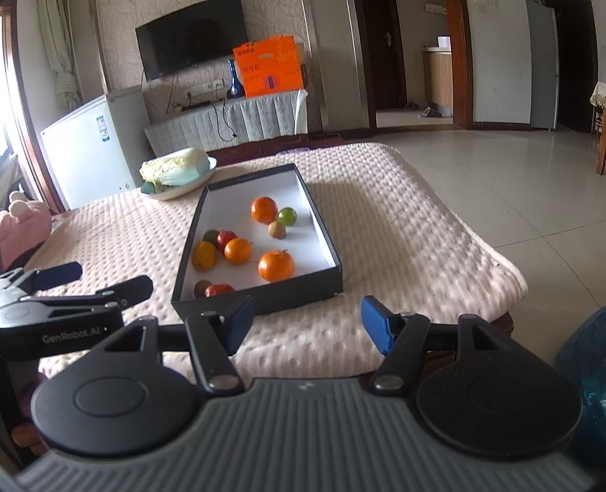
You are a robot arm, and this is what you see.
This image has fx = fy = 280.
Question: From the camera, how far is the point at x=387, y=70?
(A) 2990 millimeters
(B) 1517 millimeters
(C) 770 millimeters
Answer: (A)

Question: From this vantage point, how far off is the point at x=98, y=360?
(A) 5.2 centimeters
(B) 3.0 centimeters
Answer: (A)

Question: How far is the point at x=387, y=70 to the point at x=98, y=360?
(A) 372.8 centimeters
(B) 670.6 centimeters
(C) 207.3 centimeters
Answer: (A)

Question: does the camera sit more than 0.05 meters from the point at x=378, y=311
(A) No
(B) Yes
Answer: (B)

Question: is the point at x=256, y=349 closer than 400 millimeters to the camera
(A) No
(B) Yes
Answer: (B)

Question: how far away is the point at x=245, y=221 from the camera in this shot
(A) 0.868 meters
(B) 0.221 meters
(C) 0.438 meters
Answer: (C)

